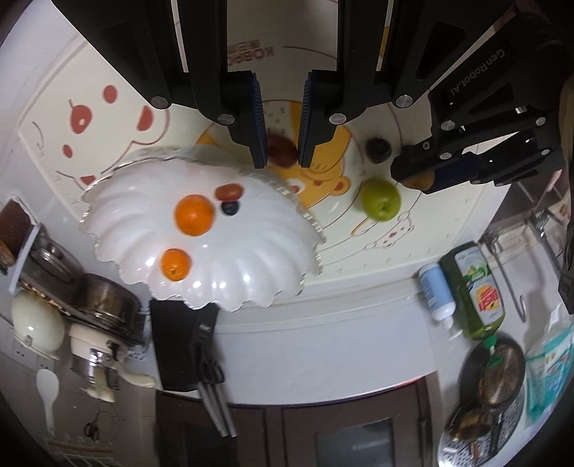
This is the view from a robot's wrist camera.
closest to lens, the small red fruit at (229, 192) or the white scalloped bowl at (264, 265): small red fruit
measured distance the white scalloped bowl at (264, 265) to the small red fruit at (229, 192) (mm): 143
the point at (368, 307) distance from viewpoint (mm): 468
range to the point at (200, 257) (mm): 326
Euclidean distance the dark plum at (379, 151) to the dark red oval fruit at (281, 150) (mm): 122
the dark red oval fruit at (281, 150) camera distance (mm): 117
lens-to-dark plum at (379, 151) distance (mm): 192
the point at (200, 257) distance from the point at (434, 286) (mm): 478
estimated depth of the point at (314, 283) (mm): 433
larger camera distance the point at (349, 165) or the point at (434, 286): point at (434, 286)
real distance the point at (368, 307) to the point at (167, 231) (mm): 451
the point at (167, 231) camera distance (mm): 280
